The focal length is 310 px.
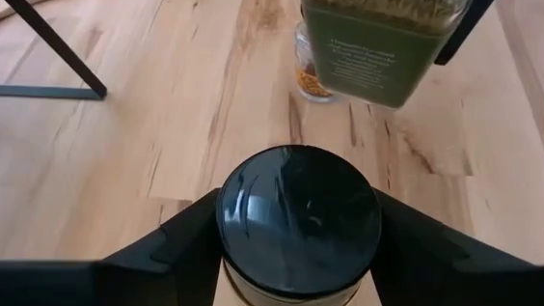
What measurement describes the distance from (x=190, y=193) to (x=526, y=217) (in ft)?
0.670

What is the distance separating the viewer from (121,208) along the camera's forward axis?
214 mm

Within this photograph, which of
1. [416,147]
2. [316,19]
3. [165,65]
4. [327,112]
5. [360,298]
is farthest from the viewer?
[165,65]

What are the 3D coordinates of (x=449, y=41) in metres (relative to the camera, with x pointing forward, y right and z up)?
(0.098, 0.056, 0.035)

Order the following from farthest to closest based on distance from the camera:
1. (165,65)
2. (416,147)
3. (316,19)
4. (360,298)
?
(165,65) → (416,147) → (360,298) → (316,19)

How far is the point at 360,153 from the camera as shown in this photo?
0.213 meters

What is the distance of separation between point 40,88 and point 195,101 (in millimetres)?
157

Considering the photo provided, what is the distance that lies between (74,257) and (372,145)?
0.212 metres

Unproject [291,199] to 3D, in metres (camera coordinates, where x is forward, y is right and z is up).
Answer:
(0.084, 0.005, -0.012)

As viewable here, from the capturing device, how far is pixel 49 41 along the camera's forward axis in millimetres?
210

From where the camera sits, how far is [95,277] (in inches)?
1.45

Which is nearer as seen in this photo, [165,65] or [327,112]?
[327,112]

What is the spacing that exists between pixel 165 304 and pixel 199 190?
6.26 inches

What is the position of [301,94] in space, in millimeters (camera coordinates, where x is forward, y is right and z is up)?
(243, 23, 46)

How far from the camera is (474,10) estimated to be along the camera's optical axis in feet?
0.303

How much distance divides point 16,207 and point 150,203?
4.16 inches

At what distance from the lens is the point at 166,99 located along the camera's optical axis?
0.842 feet

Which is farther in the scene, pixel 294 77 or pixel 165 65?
pixel 165 65

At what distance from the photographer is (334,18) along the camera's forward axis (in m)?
0.088

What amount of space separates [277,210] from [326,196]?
0.014m

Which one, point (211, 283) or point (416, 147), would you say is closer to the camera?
point (211, 283)

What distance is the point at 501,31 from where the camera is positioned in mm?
250

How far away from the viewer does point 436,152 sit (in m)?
0.207
